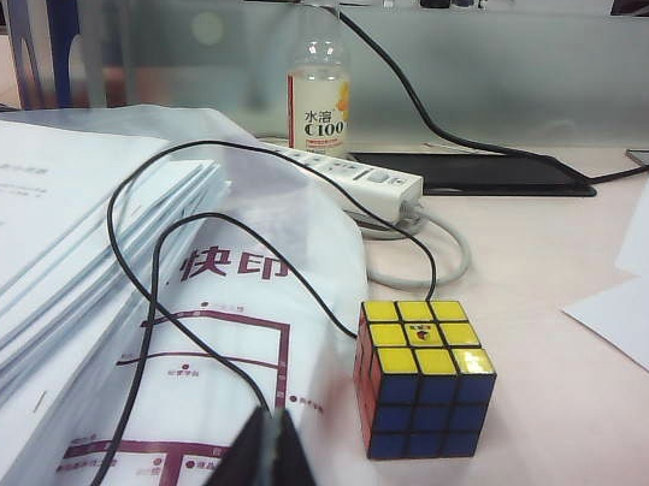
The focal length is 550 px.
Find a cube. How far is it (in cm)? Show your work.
Location: (425, 377)
Edge pixels: (425, 301), (425, 457)
Size in pixels = 457 − 301 = 156 px
True size ≈ 7.9 cm
Distance from the camera = focal length × true size ÷ size in pixels = 550 × 7.9 ÷ 156 = 27.9 cm
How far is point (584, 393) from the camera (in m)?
0.331
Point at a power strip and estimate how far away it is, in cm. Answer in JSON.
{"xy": [382, 190], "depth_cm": 46.9}
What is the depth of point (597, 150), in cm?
71.2
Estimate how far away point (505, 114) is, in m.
0.706
